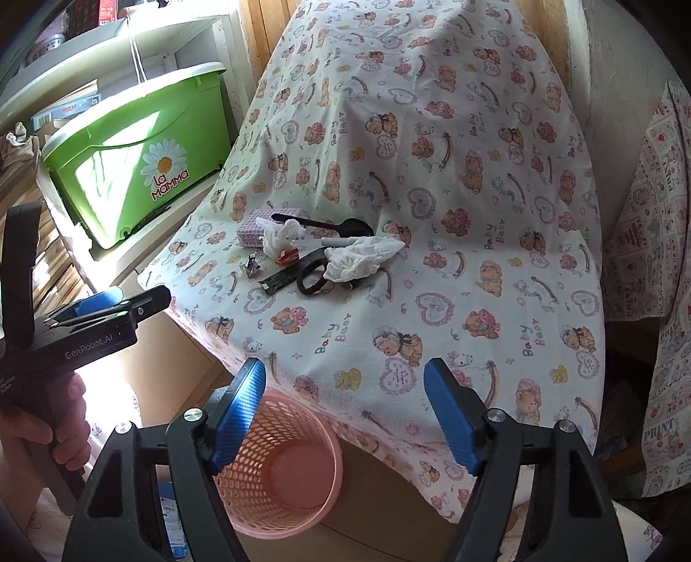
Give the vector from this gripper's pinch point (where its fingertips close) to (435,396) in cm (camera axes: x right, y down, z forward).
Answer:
(3.5, 0.6, -3.3)

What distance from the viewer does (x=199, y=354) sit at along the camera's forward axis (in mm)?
583

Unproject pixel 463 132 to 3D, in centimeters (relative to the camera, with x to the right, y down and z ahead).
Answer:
(12.8, -17.1, 22.9)

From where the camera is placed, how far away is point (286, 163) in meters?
0.33

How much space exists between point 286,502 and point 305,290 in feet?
1.61

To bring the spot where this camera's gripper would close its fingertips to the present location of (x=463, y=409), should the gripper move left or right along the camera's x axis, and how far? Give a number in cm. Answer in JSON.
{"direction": "right", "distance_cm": 3.8}

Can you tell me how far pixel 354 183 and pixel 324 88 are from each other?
5.84 inches

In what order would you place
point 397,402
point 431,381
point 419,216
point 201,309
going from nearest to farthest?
point 431,381
point 397,402
point 201,309
point 419,216

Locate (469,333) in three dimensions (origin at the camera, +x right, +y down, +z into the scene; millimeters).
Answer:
(99, 33, 192)

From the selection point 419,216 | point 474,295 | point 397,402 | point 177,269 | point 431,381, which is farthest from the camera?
point 177,269

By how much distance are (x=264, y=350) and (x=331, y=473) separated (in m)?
0.42

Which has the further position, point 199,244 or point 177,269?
point 199,244

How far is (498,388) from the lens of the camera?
0.508 feet

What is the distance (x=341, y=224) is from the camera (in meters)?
0.29

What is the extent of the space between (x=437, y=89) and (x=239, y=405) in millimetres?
343

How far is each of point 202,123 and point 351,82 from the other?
1.324ft

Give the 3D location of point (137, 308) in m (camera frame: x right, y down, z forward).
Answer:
(-0.144, 0.012, 0.143)

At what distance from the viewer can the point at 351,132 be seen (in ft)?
0.86

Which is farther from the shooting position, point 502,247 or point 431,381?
point 502,247

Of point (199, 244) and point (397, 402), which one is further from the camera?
point (199, 244)

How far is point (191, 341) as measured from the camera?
0.55m

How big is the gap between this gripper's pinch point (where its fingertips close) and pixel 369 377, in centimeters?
5.5

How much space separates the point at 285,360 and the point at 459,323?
0.465 feet

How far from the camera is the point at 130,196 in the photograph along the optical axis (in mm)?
365

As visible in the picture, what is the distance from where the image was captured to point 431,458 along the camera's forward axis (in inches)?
10.41

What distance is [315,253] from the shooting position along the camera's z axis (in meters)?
0.28

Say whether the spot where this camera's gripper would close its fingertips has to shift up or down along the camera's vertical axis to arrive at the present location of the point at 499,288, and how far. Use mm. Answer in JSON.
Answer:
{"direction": "up", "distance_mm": 39}
